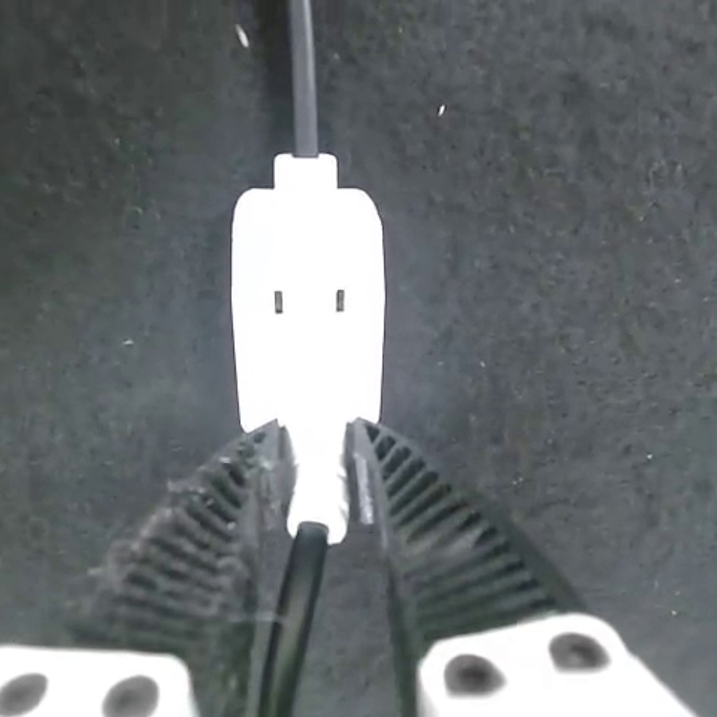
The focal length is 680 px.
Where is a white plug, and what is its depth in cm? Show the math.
Location: (308, 292)
Edges: (235, 348), (381, 348)
Size in pixels = 381 - 235 = 146 px
Actual size ≈ 3.2 cm
Depth = focal length * actual size / size in pixels = 680 * 3.2 / 146 = 14.9 cm
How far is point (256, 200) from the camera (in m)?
0.14
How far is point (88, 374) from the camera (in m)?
0.15
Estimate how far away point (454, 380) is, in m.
0.16
